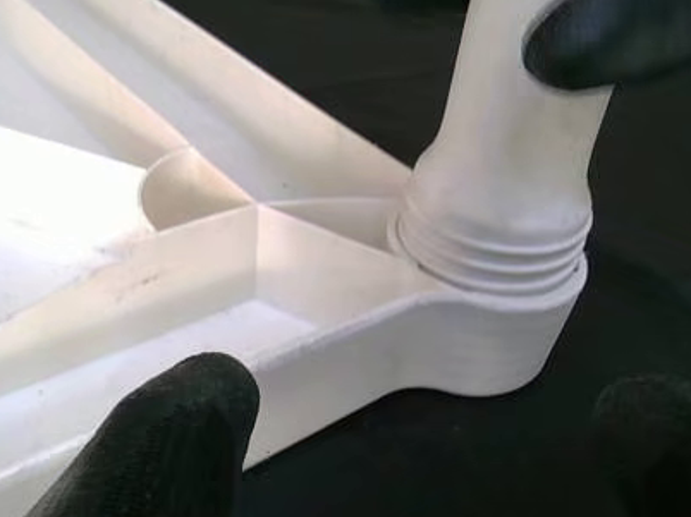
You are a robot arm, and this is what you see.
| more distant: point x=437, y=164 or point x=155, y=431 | Point x=437, y=164. |
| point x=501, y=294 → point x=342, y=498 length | 7.8 centimeters. |
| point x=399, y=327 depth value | 21.0 centimeters. |
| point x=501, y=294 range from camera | 21.8 centimeters. |
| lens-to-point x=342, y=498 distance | 20.0 centimeters. |
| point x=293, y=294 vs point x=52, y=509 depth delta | 17.2 centimeters. |
